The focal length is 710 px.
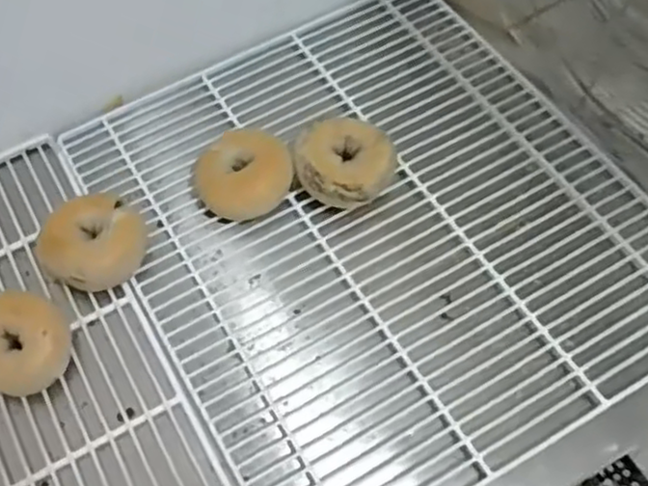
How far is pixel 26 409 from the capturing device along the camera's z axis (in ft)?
2.195

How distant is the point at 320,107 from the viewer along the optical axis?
33.97 inches

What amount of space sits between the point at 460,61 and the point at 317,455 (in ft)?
1.654

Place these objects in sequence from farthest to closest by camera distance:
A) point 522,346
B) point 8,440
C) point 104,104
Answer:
point 104,104, point 522,346, point 8,440

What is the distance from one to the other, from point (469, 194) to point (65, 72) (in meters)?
0.464

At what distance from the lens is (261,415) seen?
27.21 inches

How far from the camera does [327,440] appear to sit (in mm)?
688

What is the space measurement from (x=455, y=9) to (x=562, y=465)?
1.878 feet

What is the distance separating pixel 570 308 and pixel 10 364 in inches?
21.84

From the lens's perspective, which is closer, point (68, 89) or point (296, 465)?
point (296, 465)

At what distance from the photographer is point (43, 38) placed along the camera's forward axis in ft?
2.232

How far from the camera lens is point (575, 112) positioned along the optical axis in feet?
2.868

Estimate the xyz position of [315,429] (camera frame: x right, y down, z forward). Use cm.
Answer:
(-1.0, 17.6, 69.2)

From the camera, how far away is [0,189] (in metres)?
0.792

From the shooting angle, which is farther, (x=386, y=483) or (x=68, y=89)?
(x=68, y=89)

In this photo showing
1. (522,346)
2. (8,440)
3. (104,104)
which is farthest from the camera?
(104,104)

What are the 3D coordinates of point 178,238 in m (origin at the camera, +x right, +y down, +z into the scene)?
(-0.160, -0.005, 0.768)

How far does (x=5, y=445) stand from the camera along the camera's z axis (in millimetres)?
657

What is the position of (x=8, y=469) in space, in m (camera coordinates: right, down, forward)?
(-0.296, 0.212, 0.647)

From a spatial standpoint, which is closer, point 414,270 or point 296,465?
point 296,465

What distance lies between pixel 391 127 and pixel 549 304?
0.260m

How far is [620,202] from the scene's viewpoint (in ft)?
2.684

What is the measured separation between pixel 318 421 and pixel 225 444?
91 millimetres
